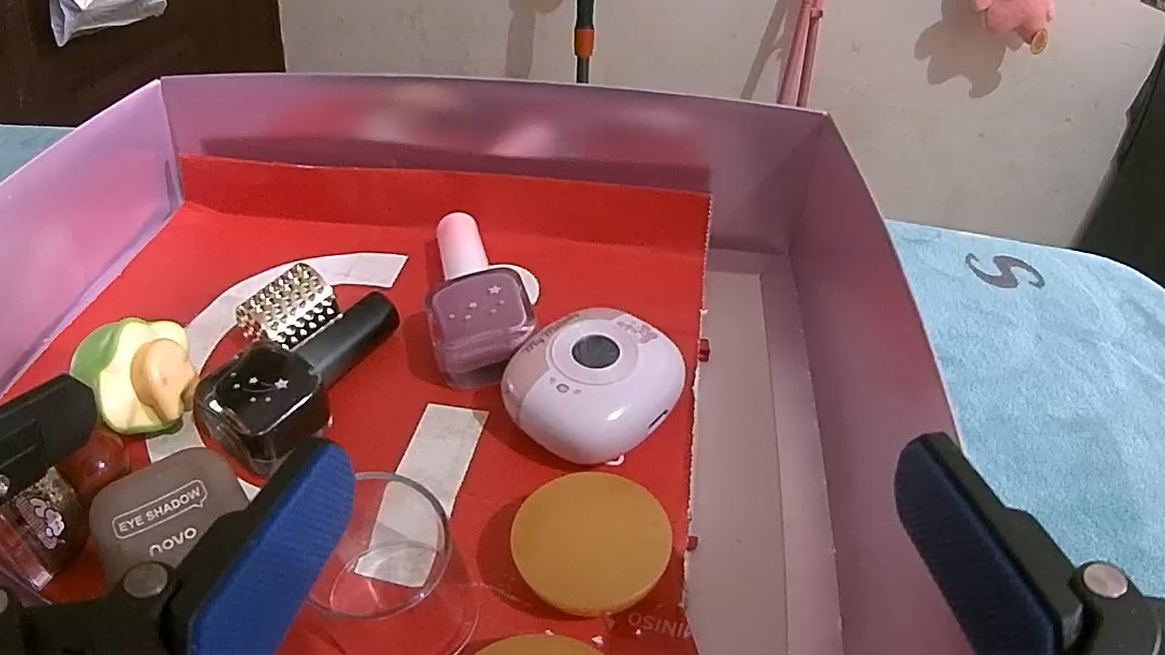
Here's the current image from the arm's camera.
Moving the black nail polish near x=294, y=384 horizontally to reach the purple nail polish near x=474, y=314: right or left? right
Is the lilac compact found to the left or right of the black nail polish near x=294, y=384 in this wrist-cam image? right
Imagine someone sliding the grey eye-shadow case near x=158, y=523 over to the purple nail polish near x=474, y=314. Right or left, in the image? right
Which is it for the pink-walled box near x=846, y=259 to reach the grey eye-shadow case near x=158, y=523: farther from the camera, or closer to it? closer
